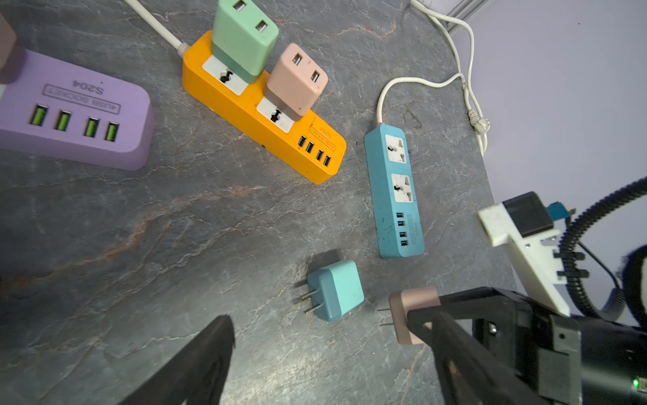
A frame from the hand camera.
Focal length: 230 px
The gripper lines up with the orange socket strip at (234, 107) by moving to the left.
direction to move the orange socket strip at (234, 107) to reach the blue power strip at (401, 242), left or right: right
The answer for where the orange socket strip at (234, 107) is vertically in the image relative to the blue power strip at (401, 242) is up.
